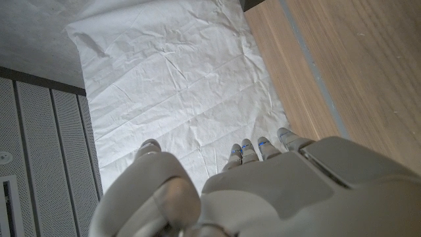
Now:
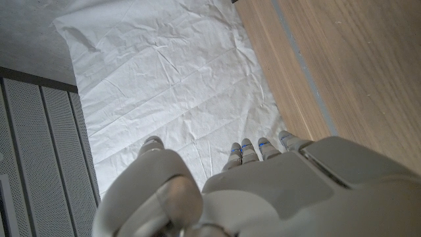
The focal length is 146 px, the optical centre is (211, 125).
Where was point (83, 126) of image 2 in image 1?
[90, 130]
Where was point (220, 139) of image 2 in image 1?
[226, 146]
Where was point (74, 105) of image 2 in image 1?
[82, 108]
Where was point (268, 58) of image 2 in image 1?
[277, 66]
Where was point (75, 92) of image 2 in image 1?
[84, 95]
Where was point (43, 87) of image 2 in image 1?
[53, 90]
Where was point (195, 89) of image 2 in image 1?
[202, 95]
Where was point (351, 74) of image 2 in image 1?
[374, 88]
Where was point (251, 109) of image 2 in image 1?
[259, 117]
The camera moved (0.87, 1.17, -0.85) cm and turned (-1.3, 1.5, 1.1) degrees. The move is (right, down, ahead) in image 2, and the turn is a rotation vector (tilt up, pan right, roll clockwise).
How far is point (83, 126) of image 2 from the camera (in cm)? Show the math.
Match in image 1: (90, 130)
Lens distortion: small
Without the rotation = (90, 130) rotated by (1.3, -1.5, -1.1) degrees = (84, 129)
Disparity in y = 129 - 126 = 3 px, too small to triangulate
Estimated depth: about 140.6 cm
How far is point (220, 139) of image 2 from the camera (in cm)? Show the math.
Match in image 1: (226, 146)
Lens distortion: small
Without the rotation = (226, 146) rotated by (1.3, -1.5, -1.1) degrees = (222, 142)
Disparity in y = 142 - 139 = 3 px, too small to triangulate
Estimated depth: about 54.5 cm
